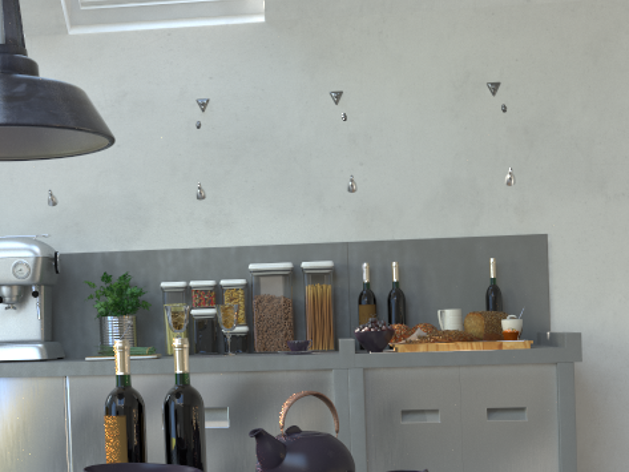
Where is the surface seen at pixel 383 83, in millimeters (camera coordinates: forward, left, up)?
(4721, -273, 591)

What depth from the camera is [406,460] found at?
4.07 metres

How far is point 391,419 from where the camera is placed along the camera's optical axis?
4.09 m

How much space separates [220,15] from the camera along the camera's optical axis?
15.8ft

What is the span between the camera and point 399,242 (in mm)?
4664

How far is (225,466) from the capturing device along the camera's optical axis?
13.4ft

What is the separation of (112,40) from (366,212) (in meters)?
1.23

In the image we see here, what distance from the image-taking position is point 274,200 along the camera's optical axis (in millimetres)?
4694

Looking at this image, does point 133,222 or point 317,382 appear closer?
point 317,382

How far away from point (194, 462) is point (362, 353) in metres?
1.76

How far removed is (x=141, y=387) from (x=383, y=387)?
86 cm

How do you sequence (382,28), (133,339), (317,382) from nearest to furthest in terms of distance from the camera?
(317,382) < (133,339) < (382,28)

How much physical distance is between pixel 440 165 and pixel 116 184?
1.29m

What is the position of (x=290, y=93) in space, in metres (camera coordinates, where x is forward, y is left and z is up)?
(4.72, 0.09, 0.56)

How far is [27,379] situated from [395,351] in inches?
52.5

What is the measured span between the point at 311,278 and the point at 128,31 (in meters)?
1.25

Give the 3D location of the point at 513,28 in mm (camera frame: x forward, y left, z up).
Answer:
(4728, -770, 788)

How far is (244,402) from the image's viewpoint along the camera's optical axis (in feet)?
13.4

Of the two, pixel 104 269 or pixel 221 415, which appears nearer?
pixel 221 415

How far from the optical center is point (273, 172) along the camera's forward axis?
15.4ft

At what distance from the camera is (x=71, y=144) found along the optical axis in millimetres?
2366

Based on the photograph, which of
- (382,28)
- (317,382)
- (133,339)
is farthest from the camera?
(382,28)
